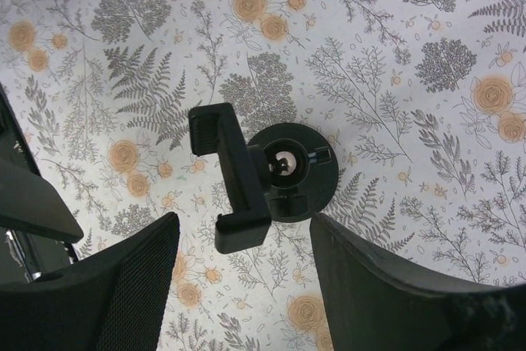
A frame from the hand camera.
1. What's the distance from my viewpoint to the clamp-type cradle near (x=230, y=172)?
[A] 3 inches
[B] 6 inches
[B] 6 inches
